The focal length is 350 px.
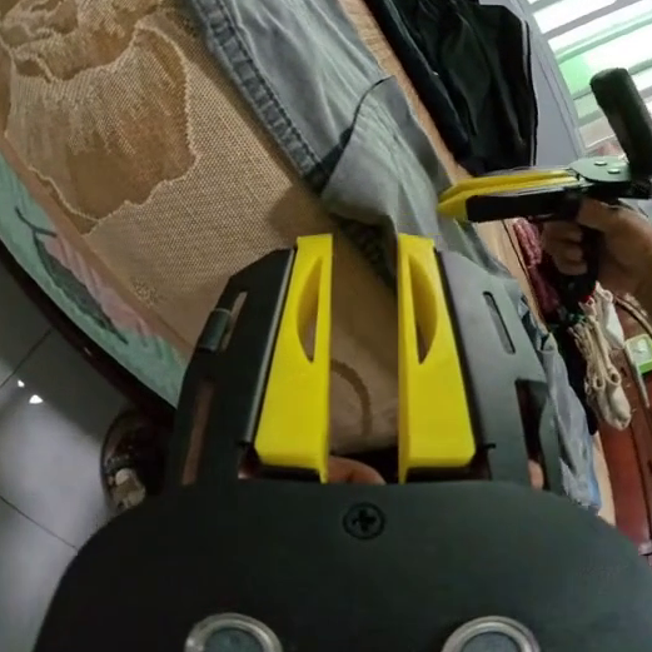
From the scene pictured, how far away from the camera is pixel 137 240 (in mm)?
236

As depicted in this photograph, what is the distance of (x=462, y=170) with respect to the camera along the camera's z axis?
749 mm

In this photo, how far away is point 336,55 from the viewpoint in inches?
10.80

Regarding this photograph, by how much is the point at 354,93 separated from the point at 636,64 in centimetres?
382.8

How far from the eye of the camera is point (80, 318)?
1.047ft

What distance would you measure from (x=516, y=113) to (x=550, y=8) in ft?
8.093

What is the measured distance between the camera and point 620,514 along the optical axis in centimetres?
117.5

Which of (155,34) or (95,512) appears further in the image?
(95,512)

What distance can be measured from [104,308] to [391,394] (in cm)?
27.5

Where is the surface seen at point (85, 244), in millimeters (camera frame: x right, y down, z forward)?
(-193, -54, 243)

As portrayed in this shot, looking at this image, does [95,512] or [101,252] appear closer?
[101,252]

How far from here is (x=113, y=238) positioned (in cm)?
23.6

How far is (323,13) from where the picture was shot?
27.0 centimetres

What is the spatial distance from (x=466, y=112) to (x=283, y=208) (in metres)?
0.729

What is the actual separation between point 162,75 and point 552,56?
3.453 m

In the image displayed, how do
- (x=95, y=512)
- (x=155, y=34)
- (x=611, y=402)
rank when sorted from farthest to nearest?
(x=611, y=402) > (x=95, y=512) > (x=155, y=34)

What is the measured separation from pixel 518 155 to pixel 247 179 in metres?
1.142

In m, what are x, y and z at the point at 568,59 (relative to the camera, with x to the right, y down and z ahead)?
(2.190, -2.293, 2.053)

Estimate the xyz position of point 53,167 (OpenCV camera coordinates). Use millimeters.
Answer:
(-205, -102, 199)

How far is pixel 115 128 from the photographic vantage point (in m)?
0.186

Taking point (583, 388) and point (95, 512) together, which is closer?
point (95, 512)

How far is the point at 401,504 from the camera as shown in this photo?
0.056 m

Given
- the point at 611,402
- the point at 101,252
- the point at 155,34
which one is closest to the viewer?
the point at 155,34
